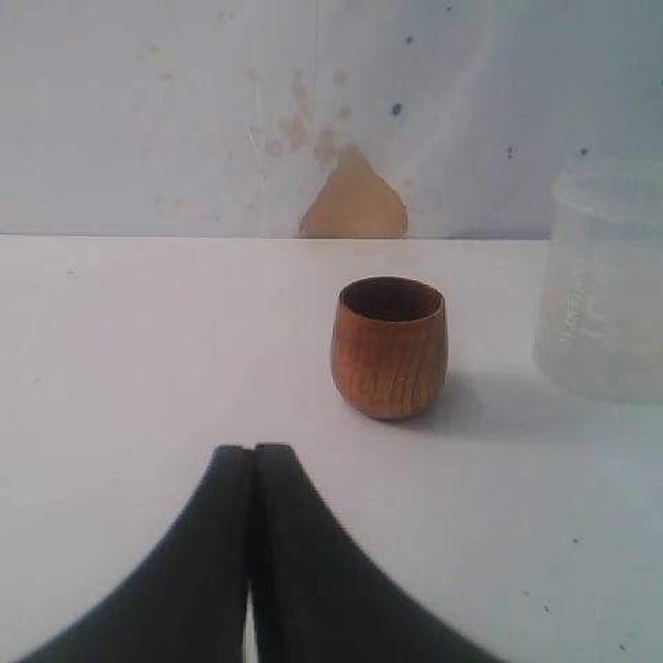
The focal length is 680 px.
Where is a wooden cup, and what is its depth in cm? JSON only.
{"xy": [388, 347], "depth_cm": 41.4}
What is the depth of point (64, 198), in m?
0.75
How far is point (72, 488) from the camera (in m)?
0.40
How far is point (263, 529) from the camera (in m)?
0.09
